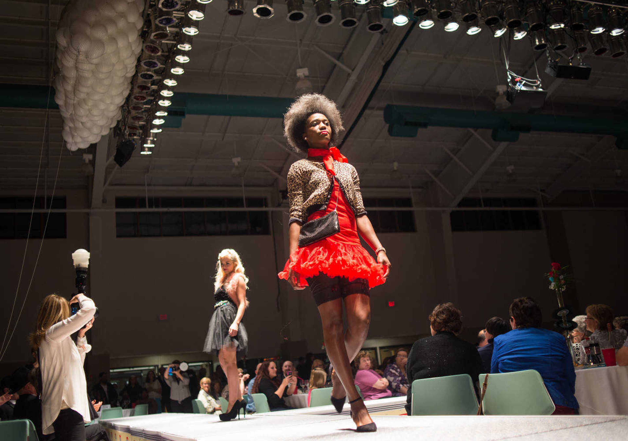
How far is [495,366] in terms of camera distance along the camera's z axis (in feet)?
10.4

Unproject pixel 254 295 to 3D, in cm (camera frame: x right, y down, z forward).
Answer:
(-157, 198, 1471)

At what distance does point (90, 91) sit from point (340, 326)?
500cm

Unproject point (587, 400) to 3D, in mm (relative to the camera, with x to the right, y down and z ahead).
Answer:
(1738, 1141, 3521)

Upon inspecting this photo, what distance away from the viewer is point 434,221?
15688 mm

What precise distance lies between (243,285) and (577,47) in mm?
5783

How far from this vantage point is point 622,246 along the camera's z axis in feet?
57.1

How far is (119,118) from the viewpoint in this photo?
23.8ft

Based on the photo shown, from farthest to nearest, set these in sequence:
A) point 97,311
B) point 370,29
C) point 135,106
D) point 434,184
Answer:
1. point 434,184
2. point 135,106
3. point 370,29
4. point 97,311

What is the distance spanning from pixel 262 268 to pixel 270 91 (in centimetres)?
559

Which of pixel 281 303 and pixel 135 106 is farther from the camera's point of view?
pixel 281 303

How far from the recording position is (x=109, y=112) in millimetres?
6594

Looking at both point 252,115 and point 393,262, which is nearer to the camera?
point 252,115

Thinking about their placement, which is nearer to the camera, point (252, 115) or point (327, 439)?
point (327, 439)

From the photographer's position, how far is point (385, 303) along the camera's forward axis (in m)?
15.5

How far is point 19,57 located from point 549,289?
15.1 m

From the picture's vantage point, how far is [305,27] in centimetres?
934

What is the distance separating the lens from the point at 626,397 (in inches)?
125

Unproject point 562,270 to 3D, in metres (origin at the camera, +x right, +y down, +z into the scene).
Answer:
(2.16, 0.44, 4.82)

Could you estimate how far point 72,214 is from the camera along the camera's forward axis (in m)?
13.8

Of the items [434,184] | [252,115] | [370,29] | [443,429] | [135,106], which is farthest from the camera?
[434,184]

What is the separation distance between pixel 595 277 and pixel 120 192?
13.9 metres

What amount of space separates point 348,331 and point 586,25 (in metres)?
6.40
